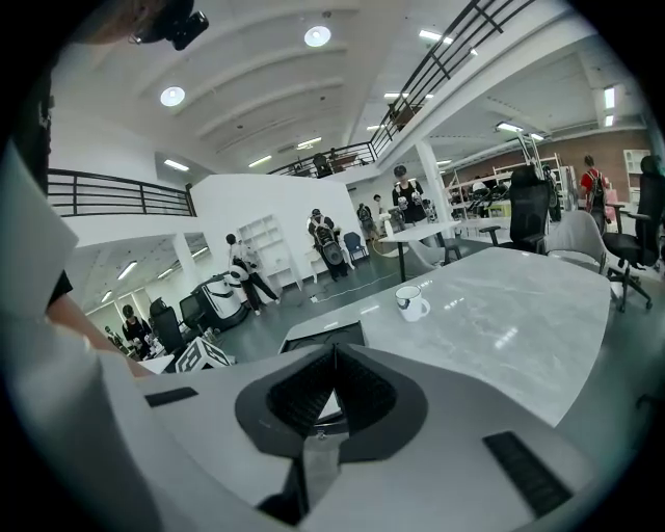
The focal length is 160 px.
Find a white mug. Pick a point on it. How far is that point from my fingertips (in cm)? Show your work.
Where the fingertips would meet: at (326, 341), depth ≈ 10.7 cm
White mug: at (413, 302), depth ≈ 42.7 cm
Forward = object depth - fingertip depth = 42.7 - 10.7 = 32.0 cm
Right of the fingertips ≈ 23.2 cm
Down from the fingertips ≈ 4.9 cm
Total distance = √(forward² + right² + down²) = √(32.0² + 23.2² + 4.9²) = 39.8 cm
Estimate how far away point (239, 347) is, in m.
2.029
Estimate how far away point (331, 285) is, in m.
3.229
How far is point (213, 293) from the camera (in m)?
2.639
